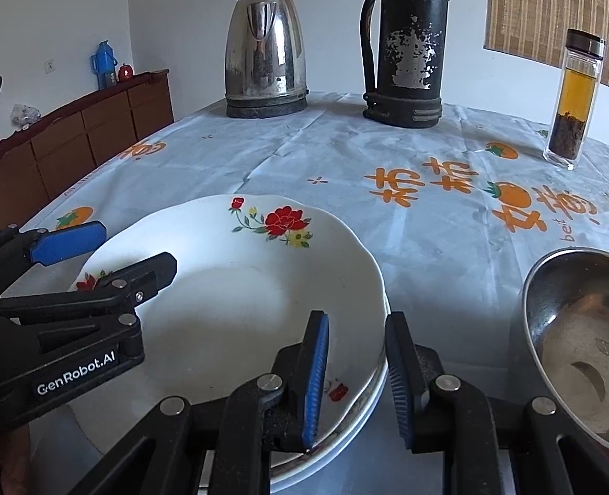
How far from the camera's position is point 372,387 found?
10.9 centimetres

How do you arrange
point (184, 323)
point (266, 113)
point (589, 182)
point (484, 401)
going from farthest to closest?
point (266, 113), point (589, 182), point (184, 323), point (484, 401)

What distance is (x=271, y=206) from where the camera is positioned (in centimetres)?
20.3

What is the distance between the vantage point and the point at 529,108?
4.350 feet

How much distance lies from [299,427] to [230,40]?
612 mm

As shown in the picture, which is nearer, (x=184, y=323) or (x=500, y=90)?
(x=184, y=323)

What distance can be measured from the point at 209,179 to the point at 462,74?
1.64m

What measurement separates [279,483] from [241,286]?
0.12m

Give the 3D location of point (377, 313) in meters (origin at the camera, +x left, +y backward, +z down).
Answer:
(-0.031, -0.133, 0.028)

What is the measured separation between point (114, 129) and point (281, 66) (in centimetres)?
185.1

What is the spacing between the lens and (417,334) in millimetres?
175

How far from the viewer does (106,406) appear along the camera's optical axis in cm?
11.5

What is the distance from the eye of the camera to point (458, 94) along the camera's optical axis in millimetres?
1470

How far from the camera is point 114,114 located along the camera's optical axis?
1.75 metres

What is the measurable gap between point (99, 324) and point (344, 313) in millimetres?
111

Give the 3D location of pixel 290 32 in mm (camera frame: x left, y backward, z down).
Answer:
(38, -479, -378)

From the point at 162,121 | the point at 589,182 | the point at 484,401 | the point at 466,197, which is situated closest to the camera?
the point at 484,401

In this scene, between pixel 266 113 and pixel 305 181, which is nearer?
pixel 305 181

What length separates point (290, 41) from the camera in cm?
48.9

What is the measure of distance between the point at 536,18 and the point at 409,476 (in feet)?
6.39

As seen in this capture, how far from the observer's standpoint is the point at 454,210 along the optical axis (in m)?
0.27

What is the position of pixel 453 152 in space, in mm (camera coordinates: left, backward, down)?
(-196, -382, -127)

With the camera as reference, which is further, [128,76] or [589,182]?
[128,76]
